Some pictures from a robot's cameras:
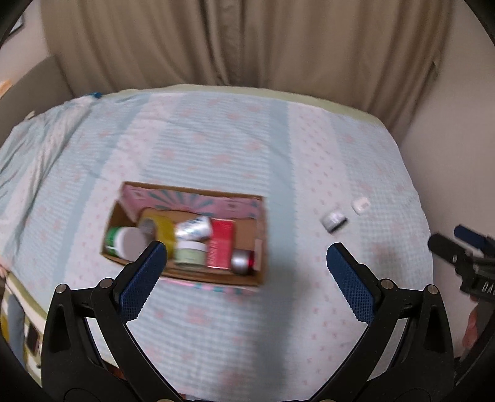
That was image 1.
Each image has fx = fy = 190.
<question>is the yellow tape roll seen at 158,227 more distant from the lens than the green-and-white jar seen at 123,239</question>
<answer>yes</answer>
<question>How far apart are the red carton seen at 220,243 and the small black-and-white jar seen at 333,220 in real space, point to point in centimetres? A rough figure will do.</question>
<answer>26 centimeters</answer>
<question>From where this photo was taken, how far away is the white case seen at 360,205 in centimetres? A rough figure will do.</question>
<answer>45 centimeters</answer>
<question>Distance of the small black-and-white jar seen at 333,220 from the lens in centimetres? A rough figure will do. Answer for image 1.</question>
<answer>40 centimeters</answer>
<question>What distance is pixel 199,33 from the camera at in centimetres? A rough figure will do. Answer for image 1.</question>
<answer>48 centimeters</answer>
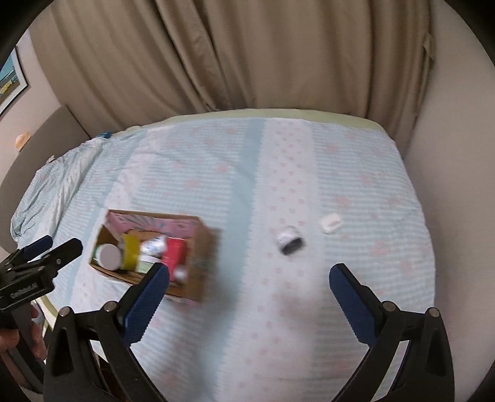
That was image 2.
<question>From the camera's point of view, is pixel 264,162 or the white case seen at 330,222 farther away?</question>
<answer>pixel 264,162</answer>
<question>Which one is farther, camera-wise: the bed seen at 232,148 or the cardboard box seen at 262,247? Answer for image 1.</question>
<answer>the bed</answer>
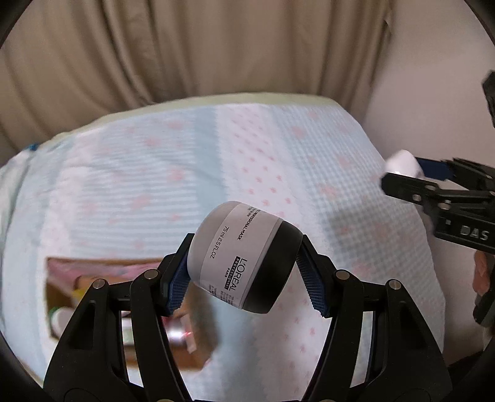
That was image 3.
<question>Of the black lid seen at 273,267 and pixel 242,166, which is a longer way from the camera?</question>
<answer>pixel 242,166</answer>
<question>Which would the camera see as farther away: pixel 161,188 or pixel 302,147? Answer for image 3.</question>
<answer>pixel 302,147</answer>
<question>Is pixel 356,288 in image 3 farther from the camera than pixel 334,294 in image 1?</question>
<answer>no</answer>
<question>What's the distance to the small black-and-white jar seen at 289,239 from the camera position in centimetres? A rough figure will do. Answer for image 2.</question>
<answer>35 centimeters</answer>
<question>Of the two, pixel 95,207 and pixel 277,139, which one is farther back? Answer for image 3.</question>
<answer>pixel 277,139</answer>
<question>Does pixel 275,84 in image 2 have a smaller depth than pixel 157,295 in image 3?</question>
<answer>no</answer>
